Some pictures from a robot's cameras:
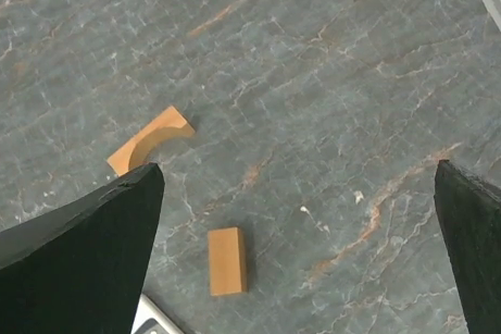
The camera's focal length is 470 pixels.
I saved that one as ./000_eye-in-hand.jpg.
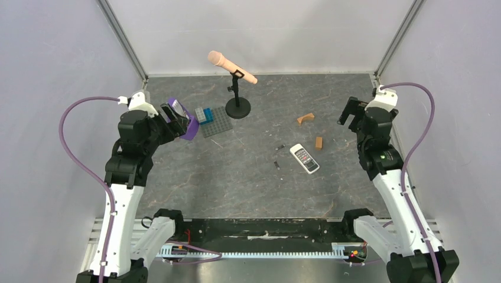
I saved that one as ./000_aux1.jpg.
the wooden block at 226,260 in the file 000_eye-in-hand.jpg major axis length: 5.0 centimetres.
